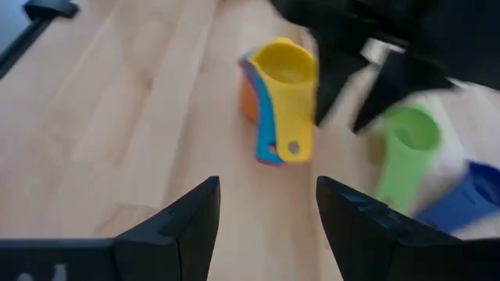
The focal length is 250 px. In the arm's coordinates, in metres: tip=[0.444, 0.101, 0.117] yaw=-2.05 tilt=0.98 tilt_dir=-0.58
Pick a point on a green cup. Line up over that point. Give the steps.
Green cup: at (412, 129)
Going straight down, the gripper lands at: (238, 251)
Gap right in the picture ≈ 0.193 m
Gap up in the picture ≈ 0.130 m
Picture right, in the arm's axes = (cos(yaw), sin(yaw)) = (cos(-2.05), sin(-2.05)) = (-0.461, -0.887)
Picture up, in the arm's axes = (-sin(yaw), cos(yaw)) = (0.887, -0.461)
Move = gap right * picture right + gap up * picture up = 0.193 * (-0.461, -0.887) + 0.130 * (0.887, -0.461) = (0.026, -0.231) m
Goal = tip + move = (0.444, 0.101) + (0.026, -0.231) = (0.470, -0.130) m
Length of the move = sqrt(0.026^2 + (-0.231)^2) = 0.232 m
Lined up already (within 0.02 m)? 0.232 >= 0.02, so no
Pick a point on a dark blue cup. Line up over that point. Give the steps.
Dark blue cup: at (471, 202)
Going straight down, the gripper lands at: (238, 251)
Gap right in the picture ≈ 0.234 m
Gap up in the picture ≈ 0.050 m
Picture right, in the arm's axes = (cos(yaw), sin(yaw)) = (cos(-2.05), sin(-2.05)) = (-0.461, -0.887)
Picture up, in the arm's axes = (-sin(yaw), cos(yaw)) = (0.887, -0.461)
Move = gap right * picture right + gap up * picture up = 0.234 * (-0.461, -0.887) + 0.050 * (0.887, -0.461) = (-0.064, -0.231) m
Goal = tip + move = (0.444, 0.101) + (-0.064, -0.231) = (0.380, -0.130) m
Length of the move = sqrt((-0.064)^2 + (-0.231)^2) = 0.240 m
Lined up already (within 0.02 m)? 0.240 >= 0.02, so no
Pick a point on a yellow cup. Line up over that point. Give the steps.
Yellow cup: at (285, 65)
Going straight down, the gripper lands at: (238, 251)
Gap right in the picture ≈ 0.041 m
Gap up in the picture ≈ 0.179 m
Picture right, in the arm's axes = (cos(yaw), sin(yaw)) = (cos(-2.05), sin(-2.05)) = (-0.461, -0.887)
Picture up, in the arm's axes = (-sin(yaw), cos(yaw)) = (0.887, -0.461)
Move = gap right * picture right + gap up * picture up = 0.041 * (-0.461, -0.887) + 0.179 * (0.887, -0.461) = (0.140, -0.119) m
Goal = tip + move = (0.444, 0.101) + (0.140, -0.119) = (0.584, -0.018) m
Length of the move = sqrt(0.140^2 + (-0.119)^2) = 0.184 m
Lined up already (within 0.02 m)? 0.184 >= 0.02, so no
